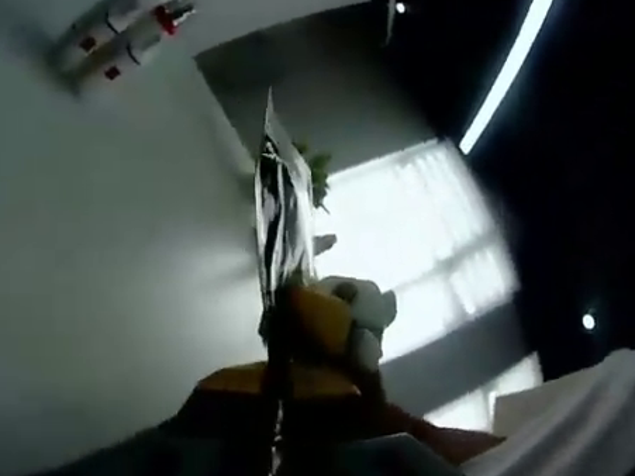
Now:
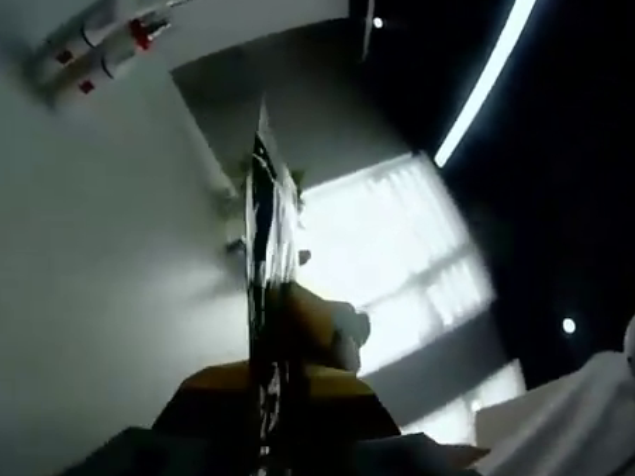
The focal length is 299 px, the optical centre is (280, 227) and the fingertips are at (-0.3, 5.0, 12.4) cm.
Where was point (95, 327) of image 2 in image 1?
[120, 312]
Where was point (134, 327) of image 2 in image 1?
[160, 311]
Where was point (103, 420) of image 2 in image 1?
[119, 407]
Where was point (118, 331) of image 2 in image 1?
[144, 316]
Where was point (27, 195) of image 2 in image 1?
[54, 182]
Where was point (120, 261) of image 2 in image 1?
[146, 245]
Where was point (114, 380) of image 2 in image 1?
[139, 366]
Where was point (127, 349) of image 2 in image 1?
[153, 334]
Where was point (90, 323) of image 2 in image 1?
[116, 308]
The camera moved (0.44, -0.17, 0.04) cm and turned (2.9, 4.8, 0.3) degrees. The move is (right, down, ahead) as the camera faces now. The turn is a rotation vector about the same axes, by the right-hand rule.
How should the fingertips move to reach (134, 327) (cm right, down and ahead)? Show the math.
Same point in image 1: (160, 311)
Lens distortion: too large to triangulate
Depth by eye ~ 28.6 cm
Right of the camera ~ -16.0 cm
Down from the camera ~ 10.9 cm
Offset = (right, down, depth) - fingertips = (-16.0, 10.9, 28.6) - (-0.3, 5.0, 12.4) = (-15.7, 5.9, 16.2) cm
Between the fingers? no
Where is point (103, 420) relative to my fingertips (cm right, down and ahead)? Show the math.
Same point in image 1: (119, 407)
Lens distortion: too large to triangulate
Depth by eye ~ 17.0 cm
Right of the camera ~ -14.1 cm
Down from the camera ~ 15.4 cm
Offset = (right, down, depth) - fingertips = (-14.1, 15.4, 17.0) - (-0.3, 5.0, 12.4) = (-13.8, 10.4, 4.6) cm
Between the fingers? no
